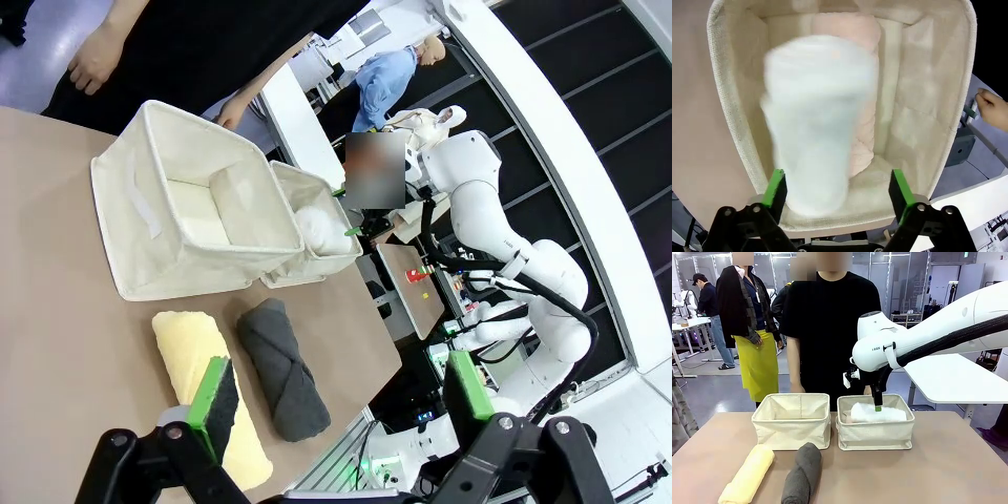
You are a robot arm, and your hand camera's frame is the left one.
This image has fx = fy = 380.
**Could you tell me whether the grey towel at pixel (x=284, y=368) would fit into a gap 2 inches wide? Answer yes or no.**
No

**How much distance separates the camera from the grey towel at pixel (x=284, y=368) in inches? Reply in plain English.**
Close to 20.6 inches.

